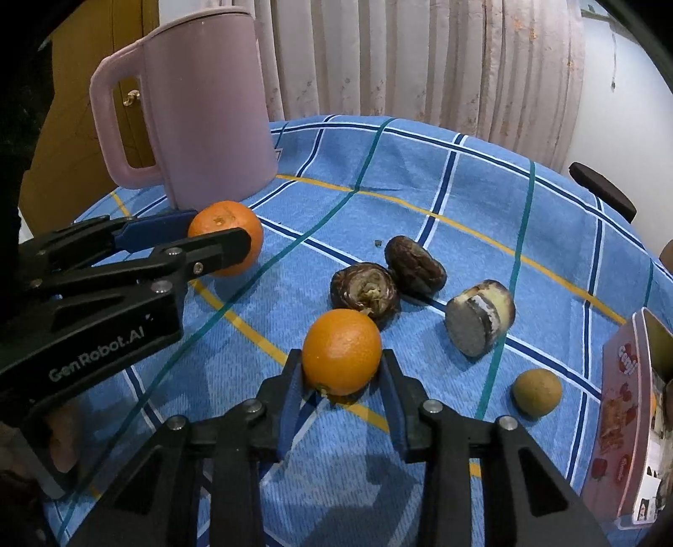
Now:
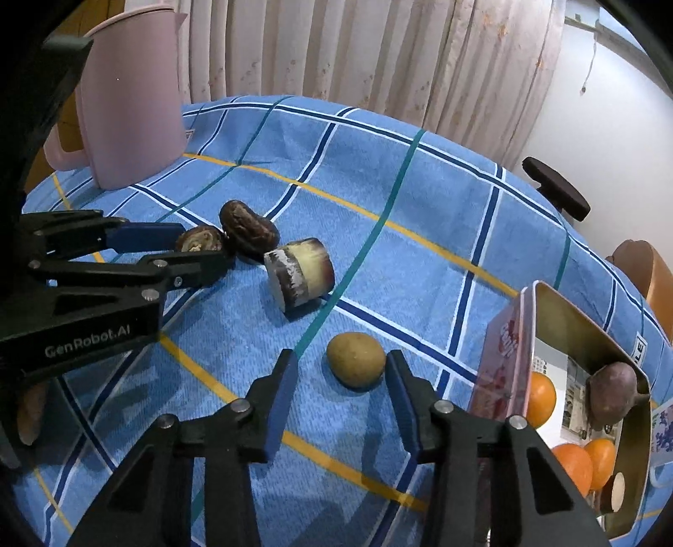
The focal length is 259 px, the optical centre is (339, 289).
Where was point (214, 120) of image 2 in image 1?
[307, 140]
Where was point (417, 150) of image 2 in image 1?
[535, 183]
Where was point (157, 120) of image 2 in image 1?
[251, 137]
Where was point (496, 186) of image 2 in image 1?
[599, 218]
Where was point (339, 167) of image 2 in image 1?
[470, 198]
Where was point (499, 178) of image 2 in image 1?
[600, 210]
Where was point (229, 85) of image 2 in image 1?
[285, 105]
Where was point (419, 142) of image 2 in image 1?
[535, 174]
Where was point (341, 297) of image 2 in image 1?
[507, 335]
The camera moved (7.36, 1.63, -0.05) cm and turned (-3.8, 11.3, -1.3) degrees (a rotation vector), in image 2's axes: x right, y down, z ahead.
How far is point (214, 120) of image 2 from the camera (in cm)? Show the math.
In image 1: (307, 140)
Lens distortion: too large to triangulate
Estimated depth ≈ 24.5 cm
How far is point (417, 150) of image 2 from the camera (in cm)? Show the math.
In image 1: (535, 183)
Lens distortion: too large to triangulate
Estimated depth ≈ 18.5 cm
